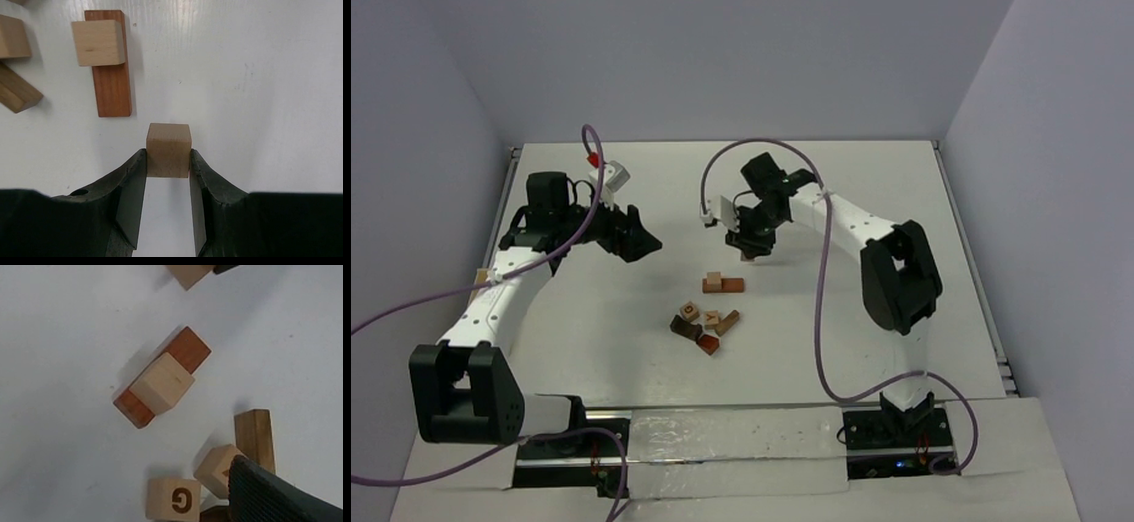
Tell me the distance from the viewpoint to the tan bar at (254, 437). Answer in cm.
37 cm

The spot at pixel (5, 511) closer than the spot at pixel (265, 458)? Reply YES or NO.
YES

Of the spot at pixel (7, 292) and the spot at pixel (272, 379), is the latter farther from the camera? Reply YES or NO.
YES

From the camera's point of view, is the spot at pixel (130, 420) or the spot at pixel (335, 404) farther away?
The spot at pixel (335, 404)

